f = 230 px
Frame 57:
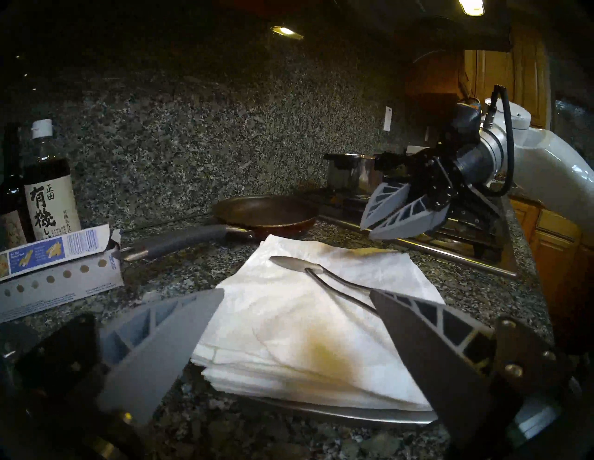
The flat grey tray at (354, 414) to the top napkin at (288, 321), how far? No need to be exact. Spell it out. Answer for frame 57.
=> three inches
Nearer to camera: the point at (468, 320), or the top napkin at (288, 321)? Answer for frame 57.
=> the point at (468, 320)
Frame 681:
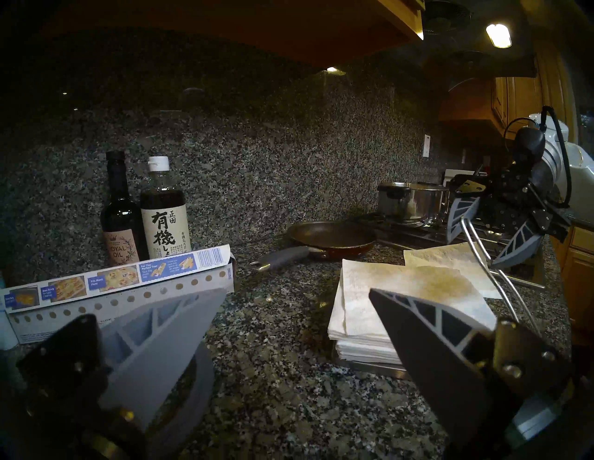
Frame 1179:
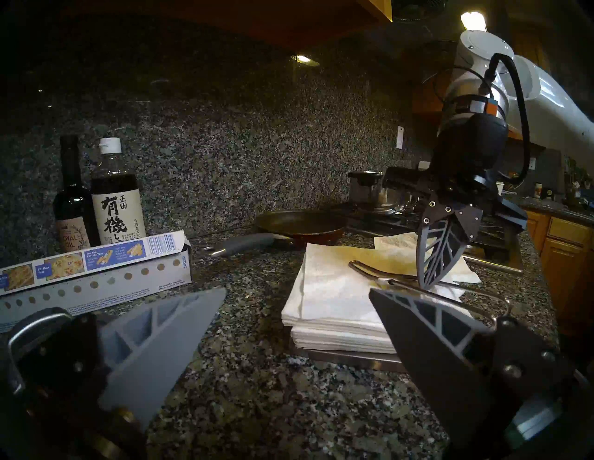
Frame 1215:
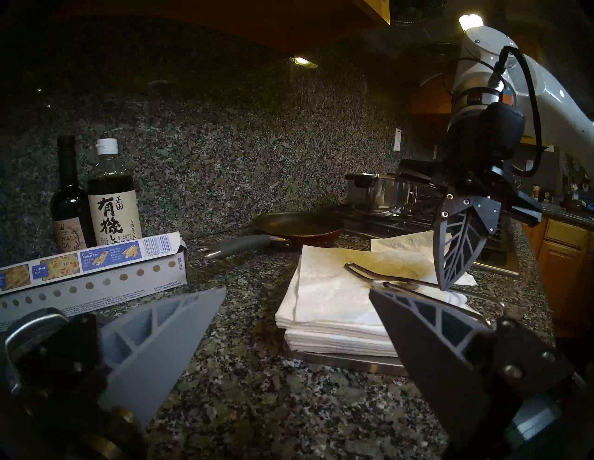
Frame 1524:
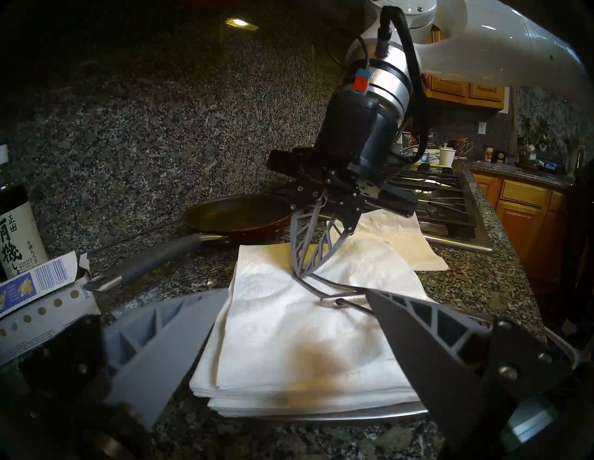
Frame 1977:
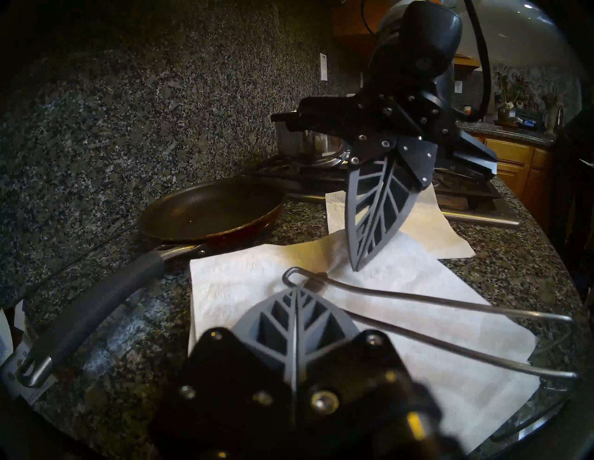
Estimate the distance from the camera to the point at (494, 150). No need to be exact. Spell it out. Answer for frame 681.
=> sixty-nine inches
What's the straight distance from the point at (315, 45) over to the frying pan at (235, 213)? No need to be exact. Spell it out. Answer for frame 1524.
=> twenty-eight inches
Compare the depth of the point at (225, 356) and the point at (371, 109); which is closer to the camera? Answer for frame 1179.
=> the point at (225, 356)
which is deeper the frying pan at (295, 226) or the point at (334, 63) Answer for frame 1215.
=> the point at (334, 63)
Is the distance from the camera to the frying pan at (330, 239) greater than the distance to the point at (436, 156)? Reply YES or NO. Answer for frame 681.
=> NO
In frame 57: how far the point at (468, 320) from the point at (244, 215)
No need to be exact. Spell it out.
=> seventeen inches
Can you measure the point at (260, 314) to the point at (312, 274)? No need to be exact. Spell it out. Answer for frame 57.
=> three inches
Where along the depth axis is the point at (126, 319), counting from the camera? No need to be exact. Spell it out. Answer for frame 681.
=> three inches
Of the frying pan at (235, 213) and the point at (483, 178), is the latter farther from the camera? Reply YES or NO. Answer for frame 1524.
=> YES
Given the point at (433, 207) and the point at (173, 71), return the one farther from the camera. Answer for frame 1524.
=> the point at (433, 207)
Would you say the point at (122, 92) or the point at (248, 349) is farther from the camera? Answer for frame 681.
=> the point at (122, 92)
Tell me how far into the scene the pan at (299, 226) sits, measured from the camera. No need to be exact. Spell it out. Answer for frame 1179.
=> twenty-one inches
